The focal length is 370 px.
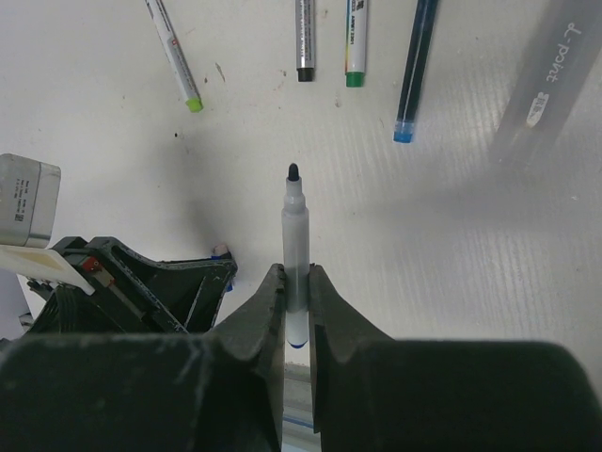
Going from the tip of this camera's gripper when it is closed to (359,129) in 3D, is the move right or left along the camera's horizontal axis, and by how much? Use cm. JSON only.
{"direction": "right", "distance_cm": 3.5}

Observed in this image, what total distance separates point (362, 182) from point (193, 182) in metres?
0.16

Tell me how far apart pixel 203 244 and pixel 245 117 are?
0.404 feet

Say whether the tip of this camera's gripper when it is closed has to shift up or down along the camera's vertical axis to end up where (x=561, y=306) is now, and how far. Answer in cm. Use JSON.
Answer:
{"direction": "down", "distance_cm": 2.1}

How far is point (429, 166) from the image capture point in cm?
19.7

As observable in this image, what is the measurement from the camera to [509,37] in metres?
0.16

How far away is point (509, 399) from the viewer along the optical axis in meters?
0.03

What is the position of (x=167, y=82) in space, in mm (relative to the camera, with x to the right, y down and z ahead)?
(-109, -118, 293)

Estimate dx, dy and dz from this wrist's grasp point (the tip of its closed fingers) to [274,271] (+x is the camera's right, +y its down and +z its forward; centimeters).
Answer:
(-0.9, -0.2, -1.7)

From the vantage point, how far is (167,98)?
0.30 meters

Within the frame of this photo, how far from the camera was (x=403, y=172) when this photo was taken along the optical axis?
0.20m

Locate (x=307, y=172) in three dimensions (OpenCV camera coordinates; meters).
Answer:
(0.003, -0.037, 0.242)

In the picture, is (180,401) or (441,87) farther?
(441,87)

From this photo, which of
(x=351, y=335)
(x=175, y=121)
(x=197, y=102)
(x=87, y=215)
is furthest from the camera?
(x=87, y=215)

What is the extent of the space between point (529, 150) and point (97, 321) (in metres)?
0.24

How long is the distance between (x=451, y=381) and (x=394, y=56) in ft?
0.64

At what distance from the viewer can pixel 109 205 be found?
0.40 m

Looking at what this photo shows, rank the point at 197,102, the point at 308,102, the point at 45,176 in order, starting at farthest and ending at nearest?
the point at 197,102 → the point at 308,102 → the point at 45,176

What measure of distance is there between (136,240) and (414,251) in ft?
0.97

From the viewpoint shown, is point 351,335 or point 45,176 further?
point 45,176

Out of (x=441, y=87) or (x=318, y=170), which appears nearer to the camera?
(x=441, y=87)

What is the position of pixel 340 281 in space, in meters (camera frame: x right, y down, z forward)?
(0.026, 0.036, 0.251)

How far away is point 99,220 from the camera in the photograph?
42.1cm

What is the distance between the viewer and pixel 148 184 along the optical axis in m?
0.35

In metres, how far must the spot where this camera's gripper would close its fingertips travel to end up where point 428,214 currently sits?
0.09

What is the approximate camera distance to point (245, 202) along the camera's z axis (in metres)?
0.28

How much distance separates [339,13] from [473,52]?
77mm
